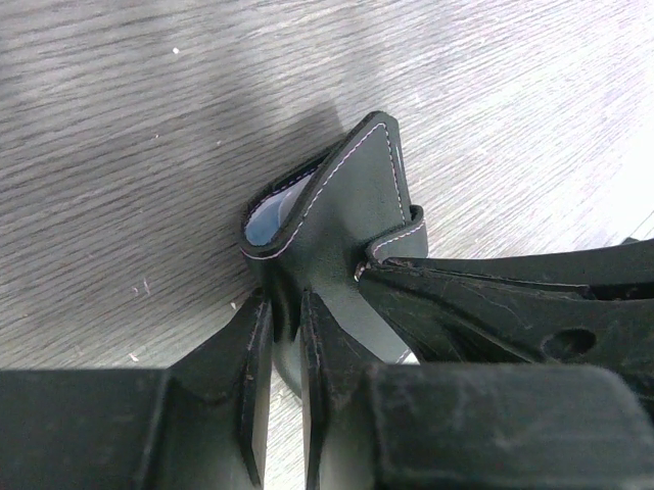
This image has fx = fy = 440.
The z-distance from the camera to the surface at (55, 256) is 0.101 m.
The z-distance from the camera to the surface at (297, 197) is 0.135 m.
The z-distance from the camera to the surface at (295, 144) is 0.140 m.
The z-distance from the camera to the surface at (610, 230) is 0.419 m.
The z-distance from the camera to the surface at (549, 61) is 0.235 m.
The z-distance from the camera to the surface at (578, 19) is 0.242 m.
